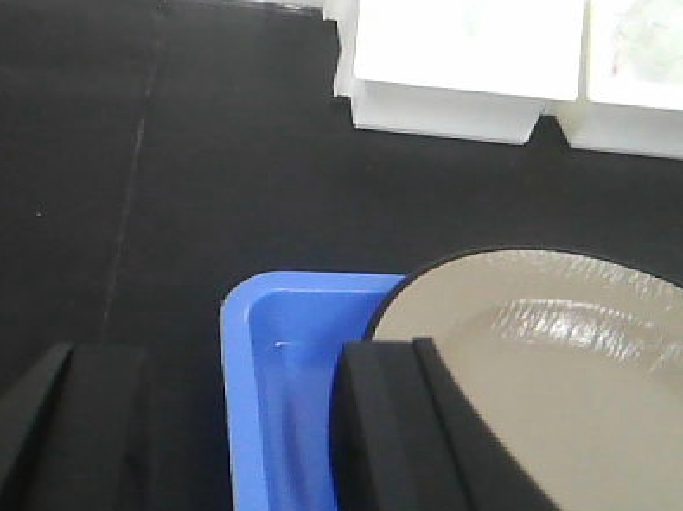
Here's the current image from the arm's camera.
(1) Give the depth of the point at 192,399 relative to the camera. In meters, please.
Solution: 0.417 m
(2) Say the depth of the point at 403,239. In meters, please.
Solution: 0.539 m
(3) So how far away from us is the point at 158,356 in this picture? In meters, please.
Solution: 0.433 m
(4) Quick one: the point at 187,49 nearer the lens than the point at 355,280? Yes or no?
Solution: No
